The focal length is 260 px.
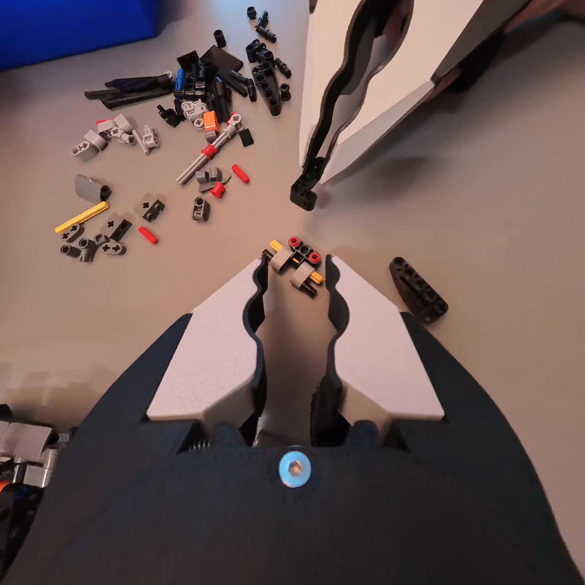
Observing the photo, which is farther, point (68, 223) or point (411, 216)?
point (68, 223)

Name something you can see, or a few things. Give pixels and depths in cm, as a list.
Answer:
- blue box (68, 12): 19.2 cm
- black curved beam (418, 291): 14.1 cm
- small sub-assembly (301, 263): 15.9 cm
- L-beam (304, 192): 13.8 cm

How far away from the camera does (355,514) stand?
0.146ft

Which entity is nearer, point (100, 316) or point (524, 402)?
point (524, 402)

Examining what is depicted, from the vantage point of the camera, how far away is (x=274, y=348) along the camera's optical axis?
0.506 ft

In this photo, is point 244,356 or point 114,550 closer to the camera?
point 114,550

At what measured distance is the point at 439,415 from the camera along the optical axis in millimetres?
62

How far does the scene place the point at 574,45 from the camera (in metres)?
0.17

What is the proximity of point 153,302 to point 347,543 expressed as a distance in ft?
0.54

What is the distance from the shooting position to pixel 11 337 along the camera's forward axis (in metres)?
0.18

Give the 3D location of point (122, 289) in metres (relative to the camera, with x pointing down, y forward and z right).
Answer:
(-0.003, 0.175, -0.111)

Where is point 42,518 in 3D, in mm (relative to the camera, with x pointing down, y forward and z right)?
(40, 48, -44)

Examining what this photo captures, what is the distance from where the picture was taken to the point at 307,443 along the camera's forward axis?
14.2 centimetres

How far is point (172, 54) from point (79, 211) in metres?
0.15

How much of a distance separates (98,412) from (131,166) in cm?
19.1

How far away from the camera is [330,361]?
7.6 cm

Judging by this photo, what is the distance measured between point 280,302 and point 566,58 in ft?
0.80

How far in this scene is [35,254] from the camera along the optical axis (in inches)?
7.43
